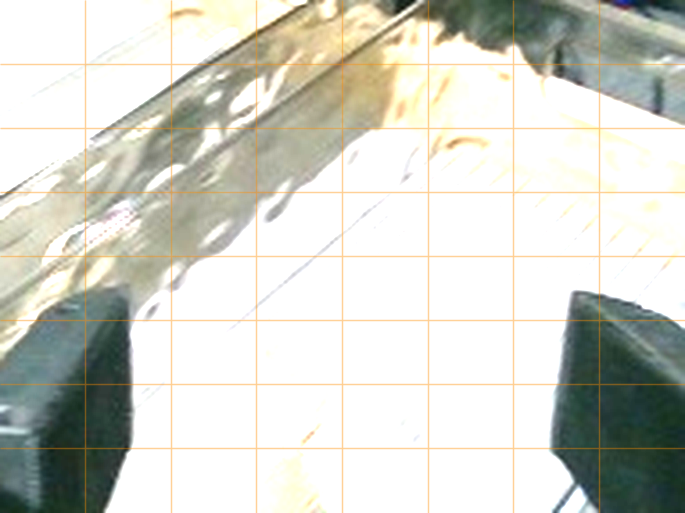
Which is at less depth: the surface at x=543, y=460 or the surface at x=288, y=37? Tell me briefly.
The surface at x=543, y=460, I think.

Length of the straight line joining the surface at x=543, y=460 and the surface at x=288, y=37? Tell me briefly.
roughly 0.164 meters

